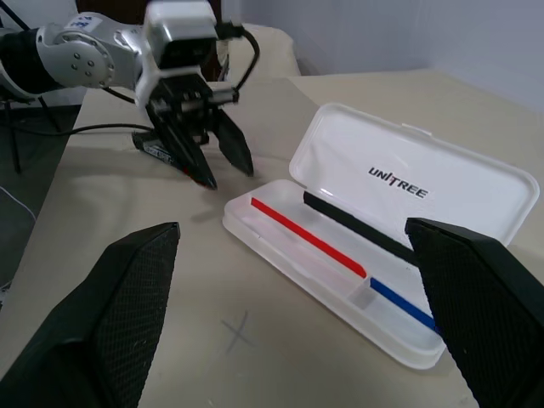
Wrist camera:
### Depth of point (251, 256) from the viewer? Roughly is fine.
About 0.29 m from the camera.

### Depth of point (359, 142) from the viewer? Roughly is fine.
About 0.31 m from the camera.

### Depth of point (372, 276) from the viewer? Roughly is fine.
About 0.26 m from the camera.

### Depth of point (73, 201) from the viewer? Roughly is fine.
About 0.34 m from the camera.

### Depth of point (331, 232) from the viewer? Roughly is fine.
About 0.30 m from the camera.

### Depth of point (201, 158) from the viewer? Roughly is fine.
About 0.27 m from the camera.

